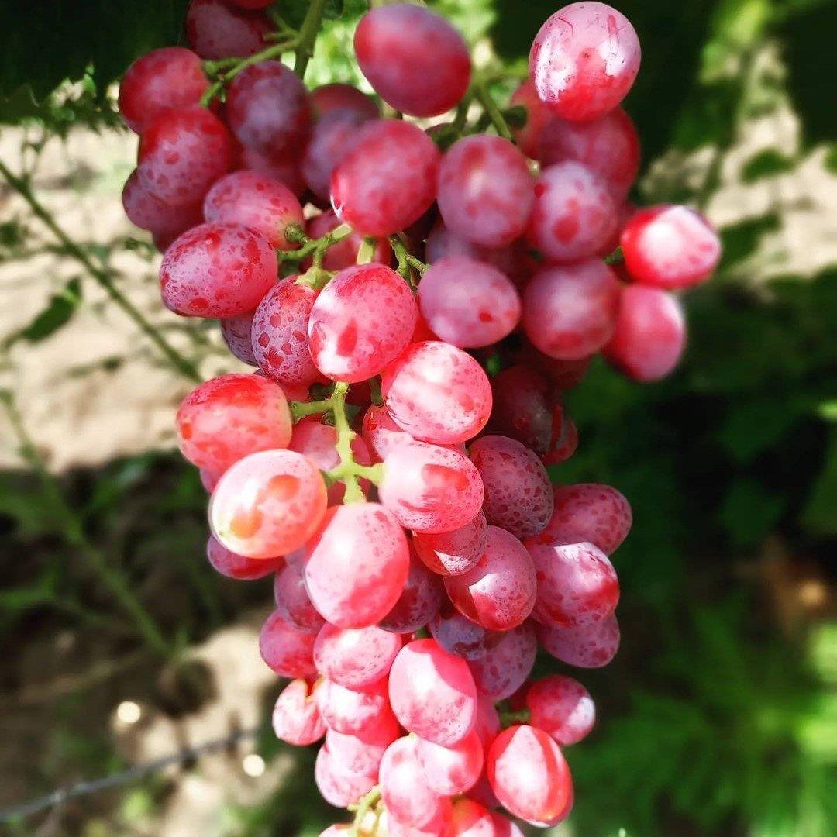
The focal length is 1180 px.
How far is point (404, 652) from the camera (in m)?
0.270
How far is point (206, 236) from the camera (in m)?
0.251
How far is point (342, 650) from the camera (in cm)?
26.3
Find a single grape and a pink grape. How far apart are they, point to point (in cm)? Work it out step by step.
Single grape: at (361, 322), depth ≈ 23.4 cm
Pink grape: at (357, 565), depth ≈ 23.2 cm
Offset across the image ≈ 4.8 cm
Depth offset = 23.4 - 23.2 = 0.2 cm
Distance = sqrt(offset across the image^2 + depth offset^2) = sqrt(4.8^2 + 0.2^2) = 4.8 cm
